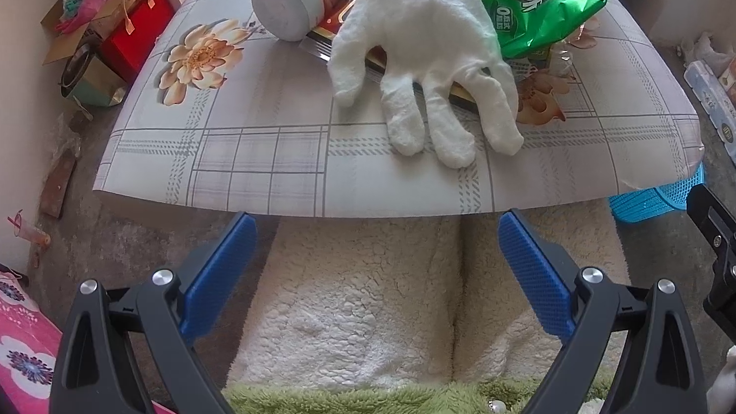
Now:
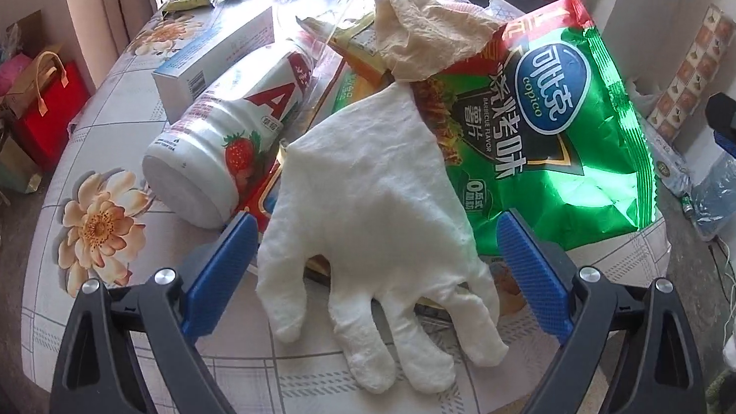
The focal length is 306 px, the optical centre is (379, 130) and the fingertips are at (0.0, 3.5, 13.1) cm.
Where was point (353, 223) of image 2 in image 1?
[405, 21]
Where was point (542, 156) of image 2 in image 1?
out of view
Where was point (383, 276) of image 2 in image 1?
[426, 65]
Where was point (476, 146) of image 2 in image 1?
out of view
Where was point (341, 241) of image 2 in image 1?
[396, 34]
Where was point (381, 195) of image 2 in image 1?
[427, 0]
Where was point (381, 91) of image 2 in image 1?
out of view
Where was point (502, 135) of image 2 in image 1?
out of view
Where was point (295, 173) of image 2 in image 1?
out of view
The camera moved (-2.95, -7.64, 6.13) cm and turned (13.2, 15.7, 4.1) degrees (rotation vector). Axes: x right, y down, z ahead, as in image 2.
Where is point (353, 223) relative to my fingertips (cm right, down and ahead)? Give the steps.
Match in image 1: (405, 21)
Lens distortion: too large to triangulate
Estimated depth ≈ 15.6 cm
Right of the camera ≈ -1.4 cm
Down from the camera ≈ 4.9 cm
From the fingertips = (right, down, depth) - fingertips = (-1.4, 4.9, 15.6) - (0.0, 3.5, 13.1) = (-1.4, 1.4, 2.5) cm
If I closed now, would that point be between the fingertips? no
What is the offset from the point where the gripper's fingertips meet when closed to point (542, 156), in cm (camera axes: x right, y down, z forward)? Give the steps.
Match in image 1: out of view, so can't triangulate
Estimated depth ≈ 15.6 cm
Right of the camera ≈ 9.3 cm
Down from the camera ≈ 1.5 cm
From the fingertips = (right, down, depth) - fingertips = (9.3, 1.5, 15.6) - (0.0, 3.5, 13.1) = (9.3, -2.0, 2.5) cm
If I closed now, would that point be between the fingertips? no
